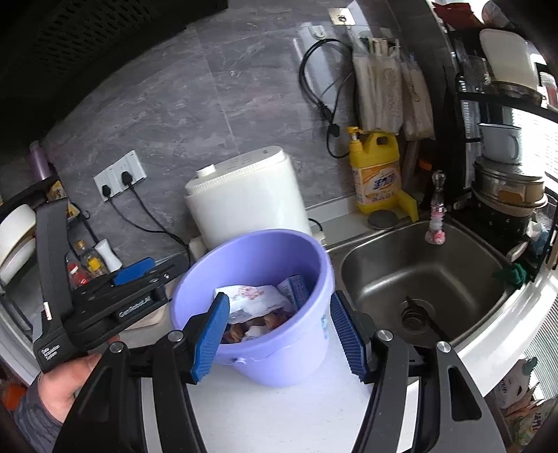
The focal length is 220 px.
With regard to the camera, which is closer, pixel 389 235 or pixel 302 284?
pixel 302 284

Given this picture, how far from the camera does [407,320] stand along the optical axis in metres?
0.428

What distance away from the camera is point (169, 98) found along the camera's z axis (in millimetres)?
394

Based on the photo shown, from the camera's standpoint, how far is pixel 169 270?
171 millimetres

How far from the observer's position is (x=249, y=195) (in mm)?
320

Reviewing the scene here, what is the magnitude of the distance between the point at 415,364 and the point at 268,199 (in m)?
0.299

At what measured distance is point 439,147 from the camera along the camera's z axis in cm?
42.5

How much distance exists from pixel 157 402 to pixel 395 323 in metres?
0.530

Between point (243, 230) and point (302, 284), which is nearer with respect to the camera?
point (302, 284)

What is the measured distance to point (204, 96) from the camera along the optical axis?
412 millimetres

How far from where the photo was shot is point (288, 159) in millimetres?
341

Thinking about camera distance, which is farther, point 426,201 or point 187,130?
point 426,201

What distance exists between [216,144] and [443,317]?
706mm

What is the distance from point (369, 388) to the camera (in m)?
0.217

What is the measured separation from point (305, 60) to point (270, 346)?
0.584m

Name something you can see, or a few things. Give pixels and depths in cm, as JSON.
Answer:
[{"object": "sink", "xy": [419, 279], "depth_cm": 49.5}]

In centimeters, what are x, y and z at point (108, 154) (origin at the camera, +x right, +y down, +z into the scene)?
(-47.5, -23.6, 42.1)

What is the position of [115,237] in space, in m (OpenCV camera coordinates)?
(-0.525, -0.005, 0.541)
